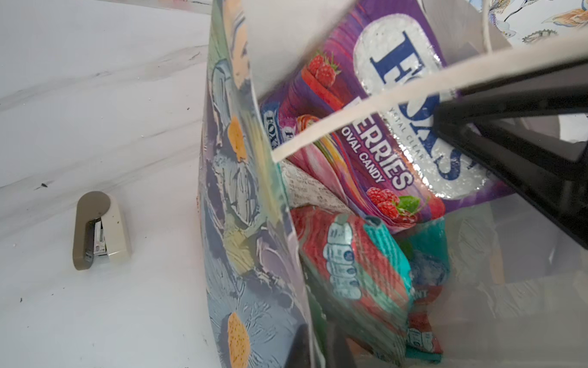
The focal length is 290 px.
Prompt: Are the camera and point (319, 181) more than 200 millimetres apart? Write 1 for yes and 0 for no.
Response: 0

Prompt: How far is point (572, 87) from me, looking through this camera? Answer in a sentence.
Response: Its depth is about 86 millimetres.

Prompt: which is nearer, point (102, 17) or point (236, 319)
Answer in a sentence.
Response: I'd say point (236, 319).

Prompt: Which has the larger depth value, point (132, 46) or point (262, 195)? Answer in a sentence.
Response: That would be point (132, 46).

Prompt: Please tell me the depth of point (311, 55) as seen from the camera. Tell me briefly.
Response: Looks like 165 millimetres.

